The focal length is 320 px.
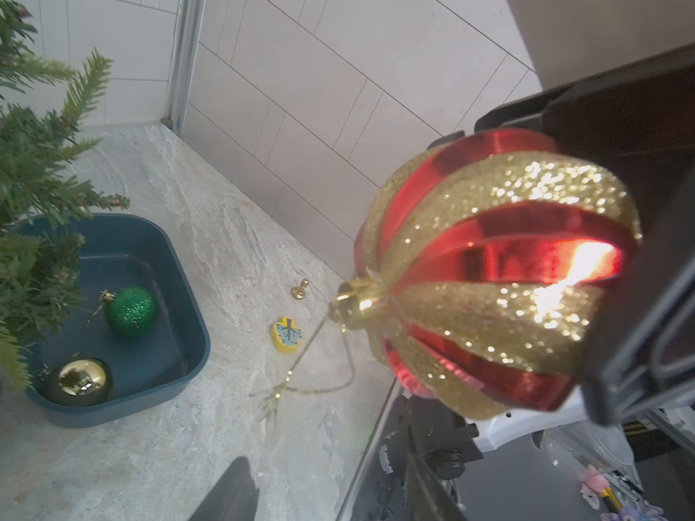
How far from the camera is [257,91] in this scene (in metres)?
0.682

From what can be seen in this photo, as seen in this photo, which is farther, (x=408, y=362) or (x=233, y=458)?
(x=233, y=458)

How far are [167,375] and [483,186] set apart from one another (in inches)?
15.97

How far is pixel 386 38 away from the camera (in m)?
0.557

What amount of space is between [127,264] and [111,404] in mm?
217

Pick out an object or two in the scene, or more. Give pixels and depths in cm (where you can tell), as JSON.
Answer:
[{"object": "big bauble", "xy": [495, 275]}, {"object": "tray", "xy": [160, 249], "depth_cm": 44.0}]

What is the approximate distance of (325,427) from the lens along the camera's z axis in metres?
0.437

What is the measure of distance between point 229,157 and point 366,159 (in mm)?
348

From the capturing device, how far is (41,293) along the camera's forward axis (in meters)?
0.170

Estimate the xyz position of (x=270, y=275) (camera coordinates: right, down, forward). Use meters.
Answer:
(-0.140, 0.027, 0.573)

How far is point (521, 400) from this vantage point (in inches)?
2.91

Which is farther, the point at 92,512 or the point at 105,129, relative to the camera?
the point at 105,129

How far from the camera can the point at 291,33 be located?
0.614m

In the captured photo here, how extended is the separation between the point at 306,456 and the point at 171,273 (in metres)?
0.284

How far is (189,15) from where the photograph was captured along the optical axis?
2.104 ft

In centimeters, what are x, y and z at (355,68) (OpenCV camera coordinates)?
(1.3, -31.5, 59.3)

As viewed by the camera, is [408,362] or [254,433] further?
[254,433]

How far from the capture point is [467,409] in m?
0.082
